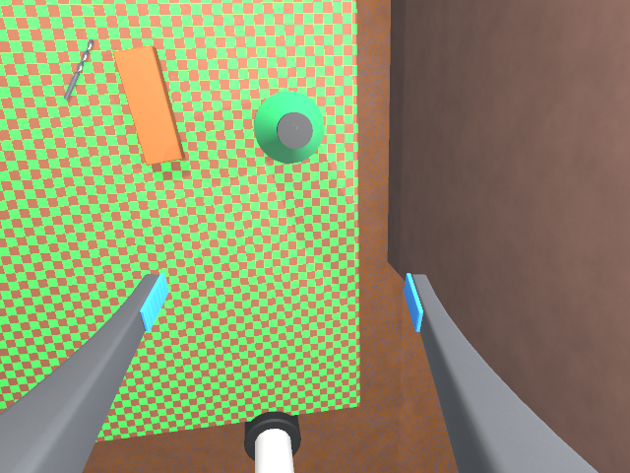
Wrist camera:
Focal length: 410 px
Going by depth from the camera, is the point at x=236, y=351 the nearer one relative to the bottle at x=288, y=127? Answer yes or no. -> no
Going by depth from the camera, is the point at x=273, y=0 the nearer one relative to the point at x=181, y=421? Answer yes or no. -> yes
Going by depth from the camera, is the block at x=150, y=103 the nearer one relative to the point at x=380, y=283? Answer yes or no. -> yes
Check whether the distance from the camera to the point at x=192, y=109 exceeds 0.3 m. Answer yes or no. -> yes
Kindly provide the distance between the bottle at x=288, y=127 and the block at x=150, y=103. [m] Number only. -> 0.222
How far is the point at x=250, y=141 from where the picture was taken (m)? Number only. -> 0.524
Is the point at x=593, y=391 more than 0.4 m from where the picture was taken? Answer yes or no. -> yes
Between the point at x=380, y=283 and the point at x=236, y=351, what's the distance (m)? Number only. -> 0.804
